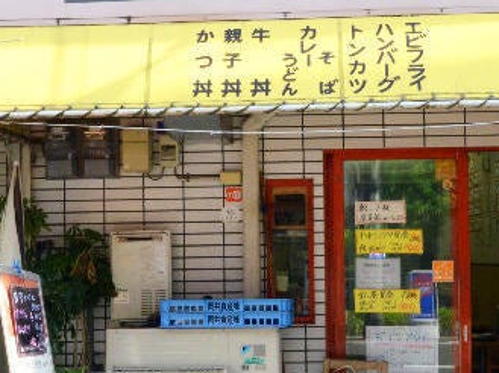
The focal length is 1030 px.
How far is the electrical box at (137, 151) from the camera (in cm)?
851.6
